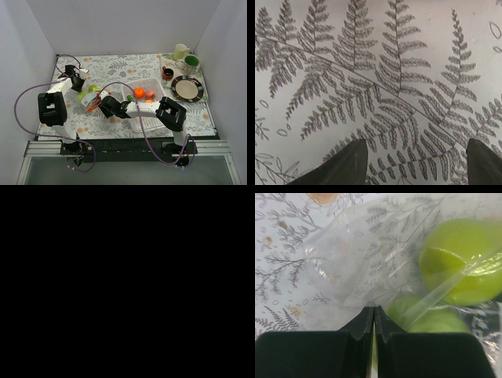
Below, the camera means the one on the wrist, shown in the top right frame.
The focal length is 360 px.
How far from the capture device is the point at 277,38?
0.593ft

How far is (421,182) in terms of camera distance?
175 millimetres

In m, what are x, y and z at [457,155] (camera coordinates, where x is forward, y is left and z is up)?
(0.173, -0.039, -0.031)

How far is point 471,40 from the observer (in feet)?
0.554

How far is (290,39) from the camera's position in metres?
0.180

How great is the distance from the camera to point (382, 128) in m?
0.177

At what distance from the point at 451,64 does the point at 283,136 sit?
0.091 metres

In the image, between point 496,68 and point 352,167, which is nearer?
point 352,167

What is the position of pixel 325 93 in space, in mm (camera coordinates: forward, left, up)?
(179, 25, -1)

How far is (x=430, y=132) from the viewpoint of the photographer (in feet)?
0.570

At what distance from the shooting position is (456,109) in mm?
172

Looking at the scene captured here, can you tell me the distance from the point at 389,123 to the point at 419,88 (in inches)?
0.88

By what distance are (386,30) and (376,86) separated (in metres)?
0.028

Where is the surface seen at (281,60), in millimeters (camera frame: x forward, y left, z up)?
(181, 47, 15)

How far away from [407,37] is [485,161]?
0.264 ft

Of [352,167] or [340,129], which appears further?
[340,129]

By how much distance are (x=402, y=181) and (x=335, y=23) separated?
0.085 m

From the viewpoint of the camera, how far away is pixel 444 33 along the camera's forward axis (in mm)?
170

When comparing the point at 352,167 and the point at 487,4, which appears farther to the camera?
the point at 487,4

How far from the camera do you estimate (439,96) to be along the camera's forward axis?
0.172 metres

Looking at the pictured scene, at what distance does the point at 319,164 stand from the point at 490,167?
100 mm
